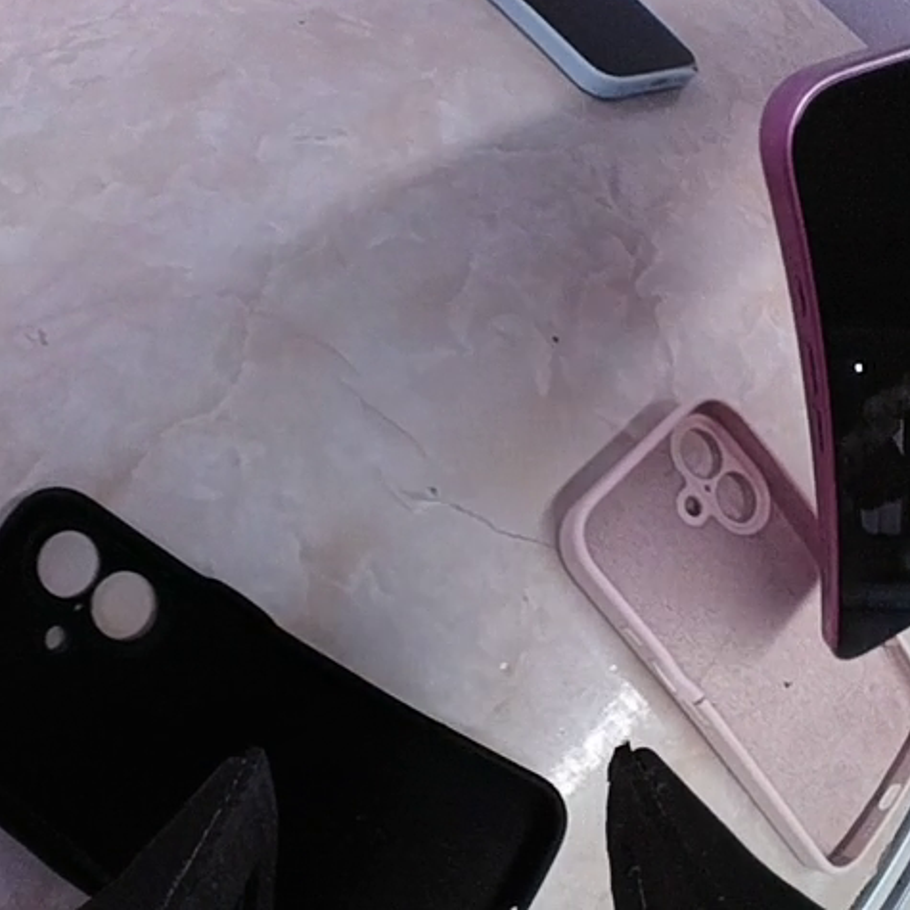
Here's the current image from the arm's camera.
### Does the phone at pixel (895, 152) lie left or right of the jaws?
right

### What's the approach-axis offset to the pink case at pixel (690, 545) from the fingertips? Report lengths in inches. Leave out the unit.
4

### If I want the jaws centered on the phone at pixel (895, 152) vertically in the wrist view, how far up or down do I go? Report lengths in inches. Leave out the unit. Use signs: + is down.
-4

### Advance the TCP 0.7 in along its approach direction: would it remain short of the phone at pixel (895, 152)?
Yep.

### How big is the sideways gap from the hand to the pink case at pixel (690, 545), and which way? Report lengths in inches. Leave out the unit. Positive means right.
+3

